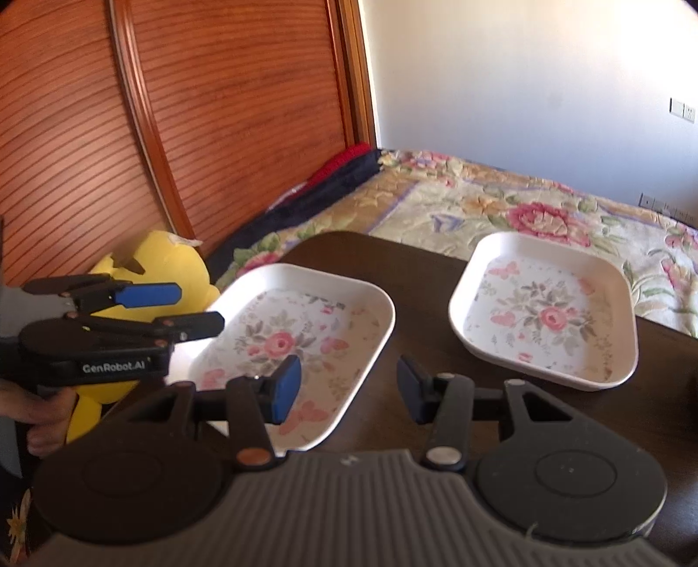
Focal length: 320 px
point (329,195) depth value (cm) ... 91.5
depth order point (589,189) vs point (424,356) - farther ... point (589,189)
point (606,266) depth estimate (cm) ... 22.3
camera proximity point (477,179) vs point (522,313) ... point (522,313)
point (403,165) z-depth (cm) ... 109.5
